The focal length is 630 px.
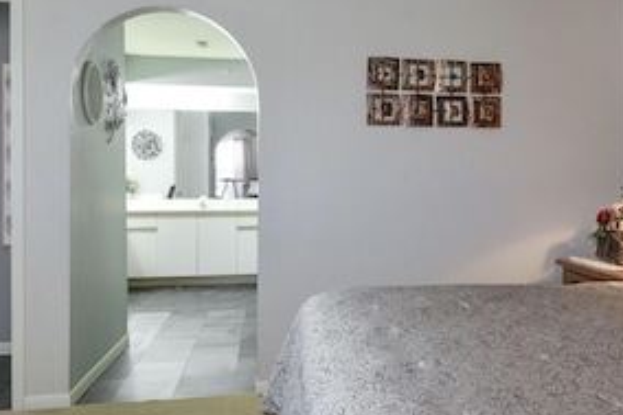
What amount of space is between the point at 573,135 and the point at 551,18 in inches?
27.4

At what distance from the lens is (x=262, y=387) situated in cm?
349

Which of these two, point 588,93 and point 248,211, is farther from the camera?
point 248,211

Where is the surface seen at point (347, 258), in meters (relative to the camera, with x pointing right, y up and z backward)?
(0.22, -0.28, -3.52)

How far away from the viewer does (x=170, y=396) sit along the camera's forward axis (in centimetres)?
357

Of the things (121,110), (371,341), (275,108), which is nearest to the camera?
(371,341)

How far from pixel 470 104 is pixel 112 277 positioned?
2474 millimetres

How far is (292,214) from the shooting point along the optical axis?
3.48 meters

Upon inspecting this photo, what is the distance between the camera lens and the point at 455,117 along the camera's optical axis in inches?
138

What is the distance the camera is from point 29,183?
3.39 metres

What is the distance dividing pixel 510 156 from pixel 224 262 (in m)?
3.94

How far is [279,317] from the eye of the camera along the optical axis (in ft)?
11.4

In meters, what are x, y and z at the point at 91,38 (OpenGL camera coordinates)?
(-1.07, 0.85, -3.39)

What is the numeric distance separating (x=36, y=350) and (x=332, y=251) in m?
1.52

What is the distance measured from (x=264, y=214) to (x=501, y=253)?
136cm

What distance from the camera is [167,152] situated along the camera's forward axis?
727 cm

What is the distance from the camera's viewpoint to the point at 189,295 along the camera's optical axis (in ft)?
21.2

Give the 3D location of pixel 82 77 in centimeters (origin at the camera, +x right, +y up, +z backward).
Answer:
(-117, 69, -360)

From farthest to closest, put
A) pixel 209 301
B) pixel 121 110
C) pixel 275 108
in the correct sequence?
pixel 209 301
pixel 121 110
pixel 275 108

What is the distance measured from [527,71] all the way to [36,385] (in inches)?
121

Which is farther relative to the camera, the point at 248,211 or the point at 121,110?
the point at 248,211

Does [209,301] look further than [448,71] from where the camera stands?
Yes

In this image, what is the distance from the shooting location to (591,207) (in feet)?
11.6
